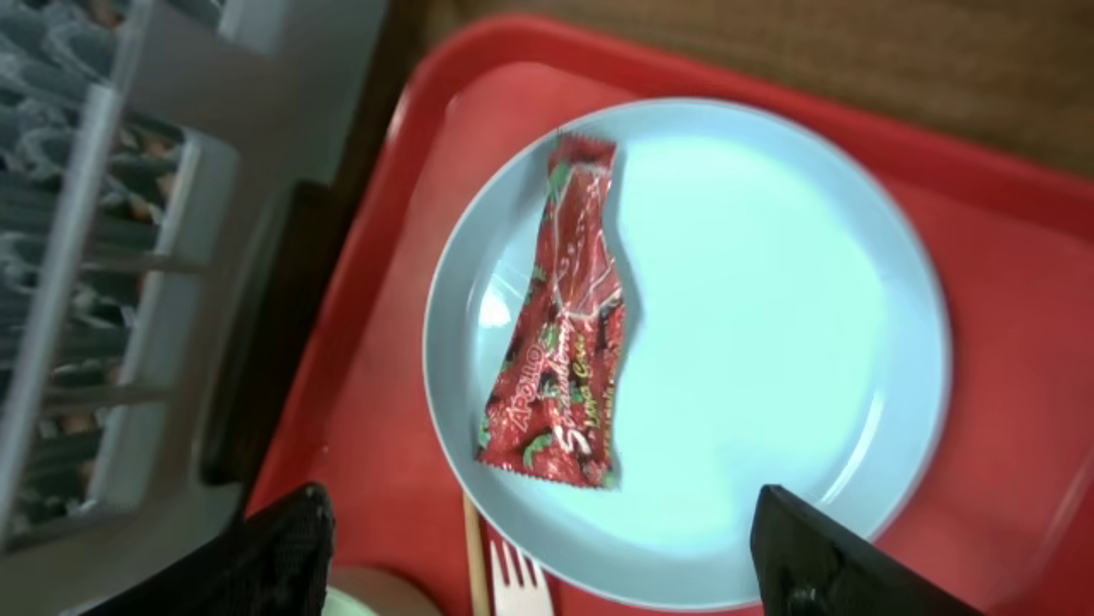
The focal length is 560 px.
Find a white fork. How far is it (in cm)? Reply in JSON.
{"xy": [518, 592], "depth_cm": 22.8}
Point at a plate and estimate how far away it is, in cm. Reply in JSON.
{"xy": [783, 373], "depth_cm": 20.4}
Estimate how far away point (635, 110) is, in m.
0.205
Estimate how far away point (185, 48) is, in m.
0.181
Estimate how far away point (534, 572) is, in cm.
22.7
